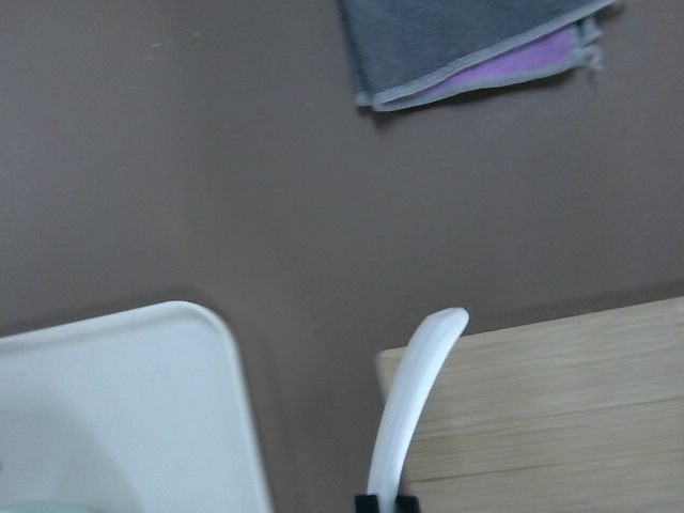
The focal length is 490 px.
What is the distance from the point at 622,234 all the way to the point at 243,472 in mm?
237

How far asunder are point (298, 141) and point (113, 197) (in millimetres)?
123

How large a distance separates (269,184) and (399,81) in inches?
3.55

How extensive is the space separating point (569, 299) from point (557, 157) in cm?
7.1

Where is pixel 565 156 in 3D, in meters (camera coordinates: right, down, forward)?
(0.111, -0.049, 0.246)

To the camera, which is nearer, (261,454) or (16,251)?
(261,454)

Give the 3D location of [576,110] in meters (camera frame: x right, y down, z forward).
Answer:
(0.116, -0.072, 0.245)

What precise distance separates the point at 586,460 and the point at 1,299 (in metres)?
0.355

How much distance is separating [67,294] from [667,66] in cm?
35.7

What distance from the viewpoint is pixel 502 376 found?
0.765 ft

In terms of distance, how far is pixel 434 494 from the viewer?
9.36 inches

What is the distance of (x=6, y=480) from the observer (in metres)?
0.319

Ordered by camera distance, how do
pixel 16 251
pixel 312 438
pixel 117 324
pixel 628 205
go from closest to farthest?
1. pixel 628 205
2. pixel 312 438
3. pixel 117 324
4. pixel 16 251

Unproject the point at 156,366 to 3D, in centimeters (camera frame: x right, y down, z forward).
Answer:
(-11.1, 6.6, 29.5)

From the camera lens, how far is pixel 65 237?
0.313 metres

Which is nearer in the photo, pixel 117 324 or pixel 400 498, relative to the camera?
pixel 400 498

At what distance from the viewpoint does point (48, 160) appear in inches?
12.50

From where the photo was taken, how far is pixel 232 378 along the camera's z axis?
0.928ft

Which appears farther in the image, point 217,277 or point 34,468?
point 34,468

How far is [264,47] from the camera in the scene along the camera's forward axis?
0.284 meters

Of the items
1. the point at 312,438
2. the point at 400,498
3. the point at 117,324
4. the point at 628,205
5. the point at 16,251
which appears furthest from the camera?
the point at 16,251

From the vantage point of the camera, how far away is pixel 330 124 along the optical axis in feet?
0.900

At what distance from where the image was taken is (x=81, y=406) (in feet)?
1.006
